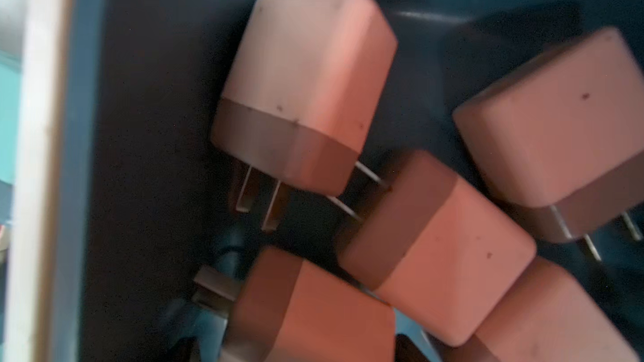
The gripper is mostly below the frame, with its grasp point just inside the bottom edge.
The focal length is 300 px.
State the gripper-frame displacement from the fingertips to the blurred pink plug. 0 centimeters to the right, 2 centimeters up, 1 centimeter back
